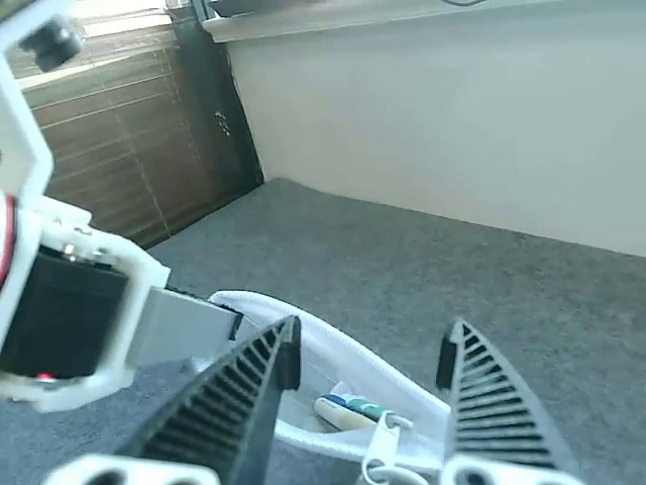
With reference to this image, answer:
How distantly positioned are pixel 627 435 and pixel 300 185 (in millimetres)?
582

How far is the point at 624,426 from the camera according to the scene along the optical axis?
30.9cm

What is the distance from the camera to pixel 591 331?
38.5 centimetres

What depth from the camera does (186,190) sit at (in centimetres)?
70.9

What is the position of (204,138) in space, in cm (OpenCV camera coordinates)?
(-19.9, -15.9, 69.6)

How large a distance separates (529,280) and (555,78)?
190 millimetres

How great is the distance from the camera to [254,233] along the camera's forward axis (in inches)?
26.33

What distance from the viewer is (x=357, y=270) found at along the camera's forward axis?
0.535 m

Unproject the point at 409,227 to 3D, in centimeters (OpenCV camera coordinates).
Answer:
(9.8, -2.0, 59.4)

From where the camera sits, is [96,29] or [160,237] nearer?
[96,29]

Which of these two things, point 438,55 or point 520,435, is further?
point 438,55

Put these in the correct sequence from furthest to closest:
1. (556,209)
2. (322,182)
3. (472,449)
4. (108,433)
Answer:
(322,182), (556,209), (108,433), (472,449)

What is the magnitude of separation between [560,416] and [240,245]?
45.4 cm

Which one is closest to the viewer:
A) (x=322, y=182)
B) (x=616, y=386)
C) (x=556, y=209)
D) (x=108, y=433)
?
(x=616, y=386)

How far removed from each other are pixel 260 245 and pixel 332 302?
0.614ft

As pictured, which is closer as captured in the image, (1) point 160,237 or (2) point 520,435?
(2) point 520,435

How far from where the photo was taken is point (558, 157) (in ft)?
1.475

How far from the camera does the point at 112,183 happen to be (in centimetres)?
63.5

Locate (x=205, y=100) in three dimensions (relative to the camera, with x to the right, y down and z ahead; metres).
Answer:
(-0.190, -0.210, 0.673)

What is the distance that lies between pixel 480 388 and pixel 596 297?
386 mm

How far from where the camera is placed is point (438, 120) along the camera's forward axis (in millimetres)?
499

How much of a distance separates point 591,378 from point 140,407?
15.04 inches

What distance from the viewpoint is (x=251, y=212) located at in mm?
734
